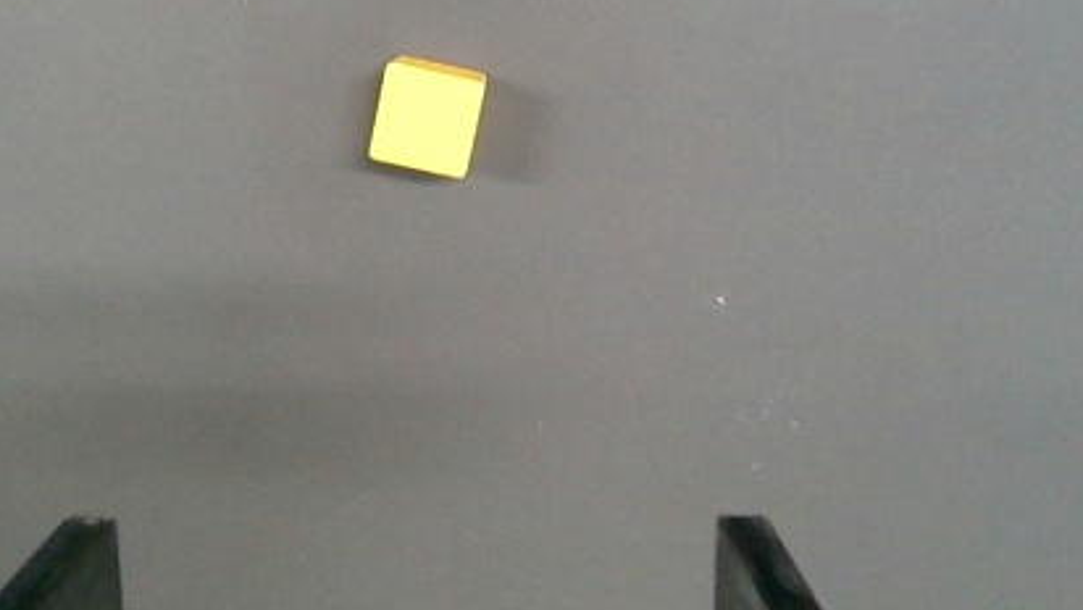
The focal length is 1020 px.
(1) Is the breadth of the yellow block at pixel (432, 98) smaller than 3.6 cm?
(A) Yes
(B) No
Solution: (B)
